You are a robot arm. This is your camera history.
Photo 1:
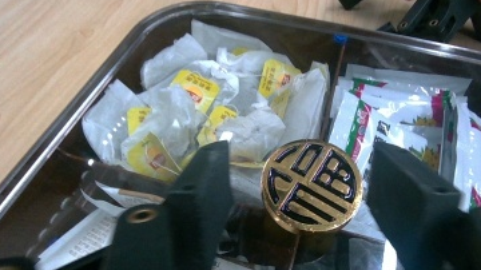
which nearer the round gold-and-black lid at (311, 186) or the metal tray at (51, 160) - the round gold-and-black lid
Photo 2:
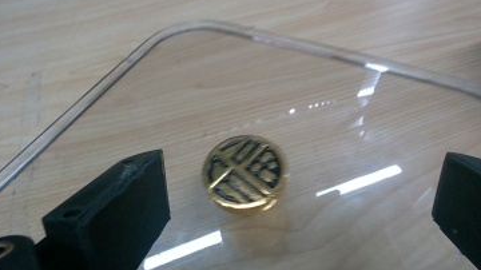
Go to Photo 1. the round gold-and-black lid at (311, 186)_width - 32 millimeters
